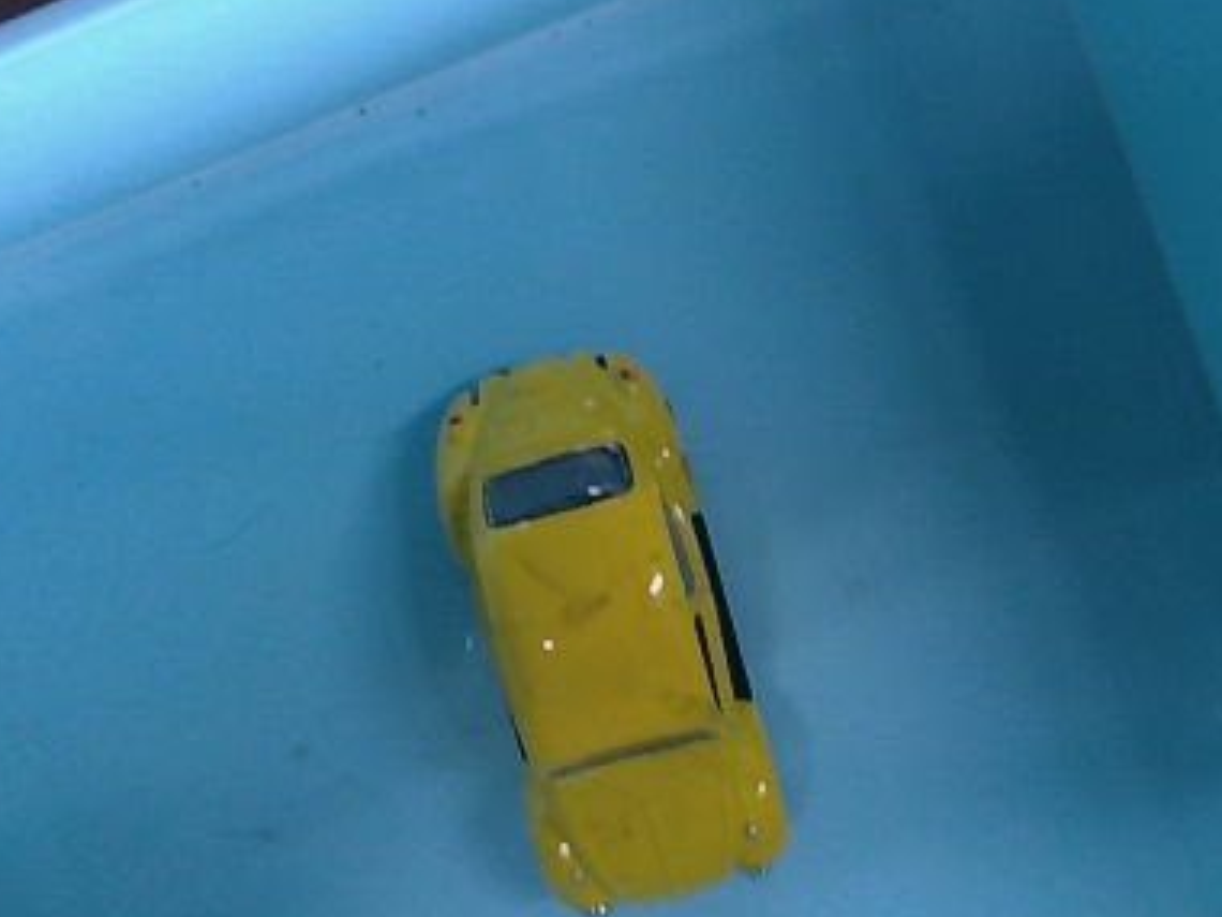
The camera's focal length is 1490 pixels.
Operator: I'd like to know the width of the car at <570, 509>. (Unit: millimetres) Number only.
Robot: 46
